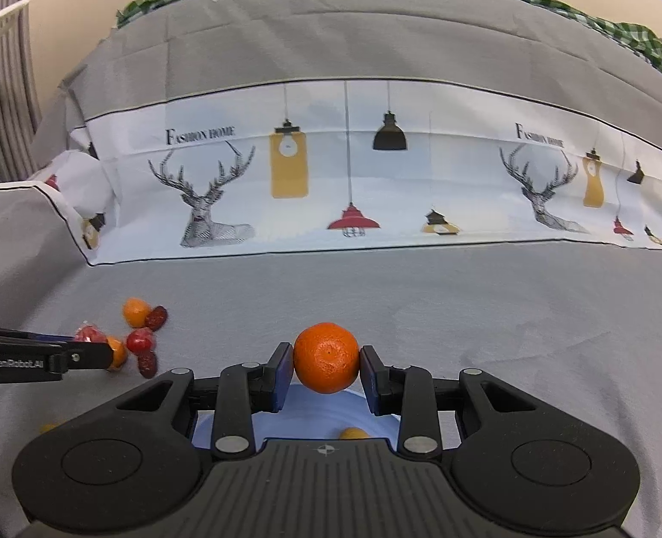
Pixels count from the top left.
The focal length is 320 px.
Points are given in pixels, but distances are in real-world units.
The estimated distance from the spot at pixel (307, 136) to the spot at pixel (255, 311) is 29.7 centimetres.
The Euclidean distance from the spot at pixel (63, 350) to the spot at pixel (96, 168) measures 46.7 centimetres.
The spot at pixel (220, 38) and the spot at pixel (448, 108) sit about 40.5 centimetres from each other.
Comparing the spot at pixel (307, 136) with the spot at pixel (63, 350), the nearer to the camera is the spot at pixel (63, 350).
